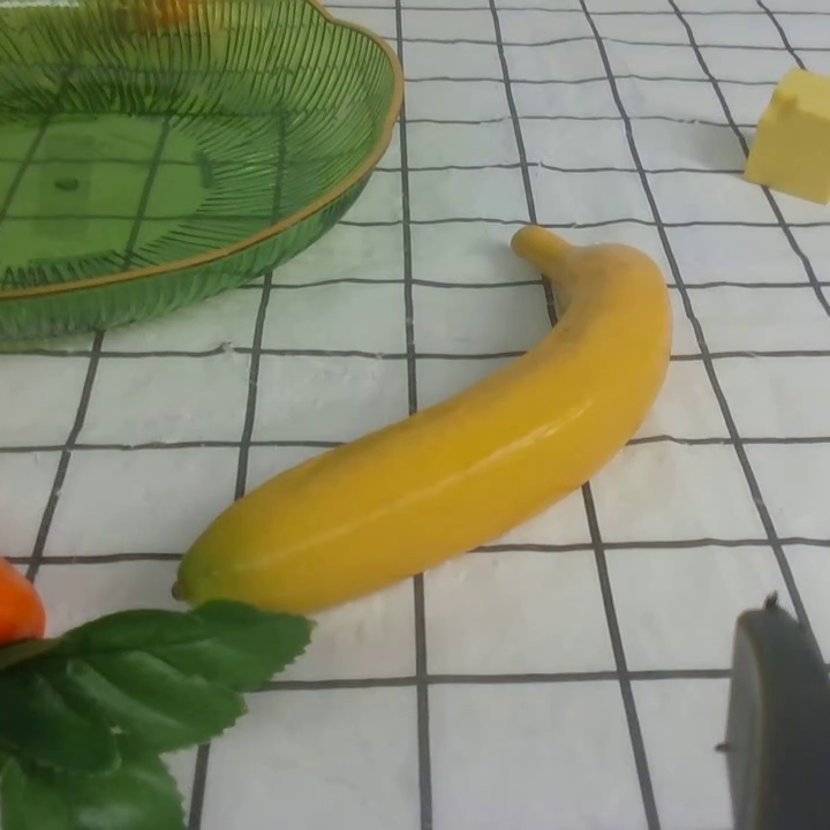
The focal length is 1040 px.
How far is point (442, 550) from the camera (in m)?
0.26
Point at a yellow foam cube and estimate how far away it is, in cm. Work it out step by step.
Location: (814, 119)
Opposite edges: (791, 193), (828, 76)
Span in pixels = √((828 - 791)² + (193 - 76)²) = 123 px
True span ≈ 4.6 cm
Distance from the camera = focal length · true span / span in pixels = 1040 · 4.6 / 123 = 38.9 cm
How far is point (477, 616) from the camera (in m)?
0.26
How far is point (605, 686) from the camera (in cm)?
25.0
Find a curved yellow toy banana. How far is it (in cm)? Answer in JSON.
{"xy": [414, 493], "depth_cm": 24.7}
